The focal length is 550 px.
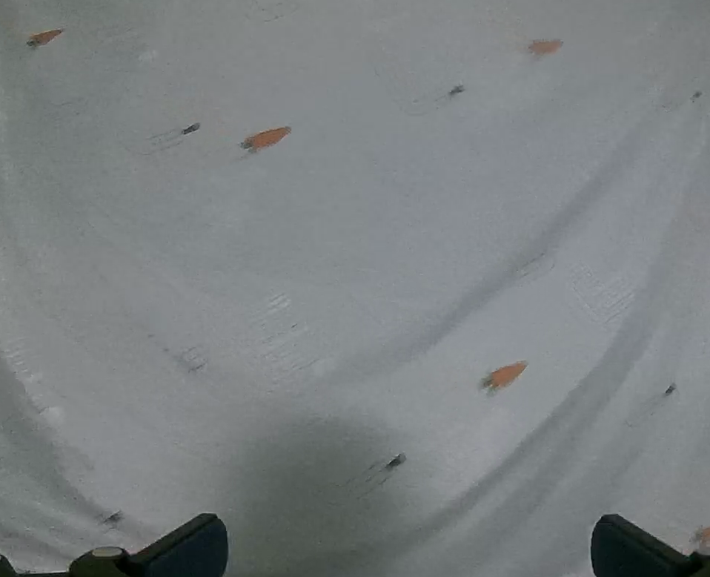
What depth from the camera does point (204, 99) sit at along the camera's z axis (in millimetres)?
792

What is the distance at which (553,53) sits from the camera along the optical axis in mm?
832

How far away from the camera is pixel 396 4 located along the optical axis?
832 mm

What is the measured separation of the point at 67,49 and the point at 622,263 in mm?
988

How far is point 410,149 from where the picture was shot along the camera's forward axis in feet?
2.617

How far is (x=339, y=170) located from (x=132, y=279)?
0.335m

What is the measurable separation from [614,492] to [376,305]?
475 millimetres

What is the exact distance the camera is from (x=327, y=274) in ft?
2.512

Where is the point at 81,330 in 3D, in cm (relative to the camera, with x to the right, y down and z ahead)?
(-40.2, 4.7, 73.4)

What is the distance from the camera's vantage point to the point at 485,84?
818 mm

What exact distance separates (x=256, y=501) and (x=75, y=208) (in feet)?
1.688

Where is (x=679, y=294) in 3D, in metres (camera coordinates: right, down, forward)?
(0.528, -0.007, 0.788)

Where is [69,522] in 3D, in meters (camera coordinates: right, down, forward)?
(-0.441, 0.328, 0.687)

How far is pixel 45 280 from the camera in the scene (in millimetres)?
740

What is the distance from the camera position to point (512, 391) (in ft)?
2.457

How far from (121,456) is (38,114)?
0.570 metres

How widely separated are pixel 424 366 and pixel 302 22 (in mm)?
579

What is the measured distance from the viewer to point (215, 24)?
80.9 cm
